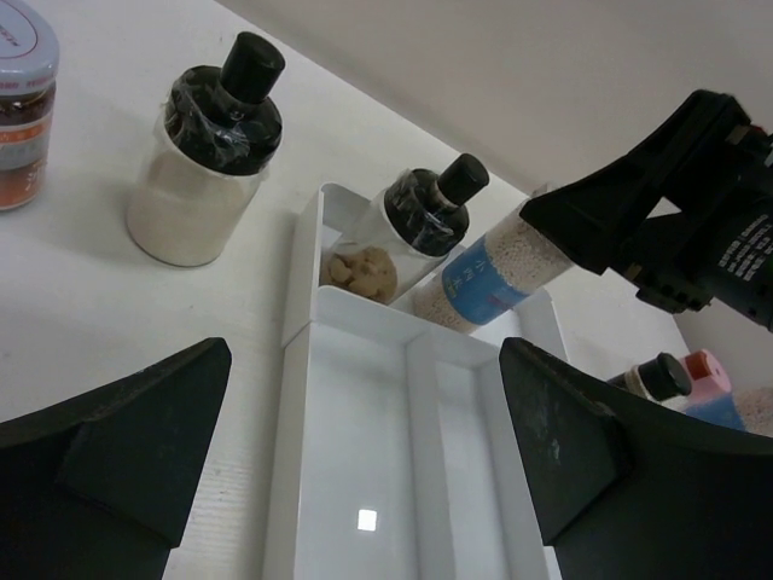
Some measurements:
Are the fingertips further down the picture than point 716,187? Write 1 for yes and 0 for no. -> 1
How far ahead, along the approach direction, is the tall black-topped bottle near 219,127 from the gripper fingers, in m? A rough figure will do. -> around 0.12 meters
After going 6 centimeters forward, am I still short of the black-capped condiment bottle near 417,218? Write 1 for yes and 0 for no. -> 1
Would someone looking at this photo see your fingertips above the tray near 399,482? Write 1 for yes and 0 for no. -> 1
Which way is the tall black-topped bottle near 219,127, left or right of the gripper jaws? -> left
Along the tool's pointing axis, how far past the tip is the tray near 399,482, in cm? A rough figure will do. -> around 2 centimeters
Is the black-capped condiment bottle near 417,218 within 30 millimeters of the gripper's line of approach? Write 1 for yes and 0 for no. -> 0
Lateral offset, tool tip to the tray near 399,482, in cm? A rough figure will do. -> right 2 centimeters
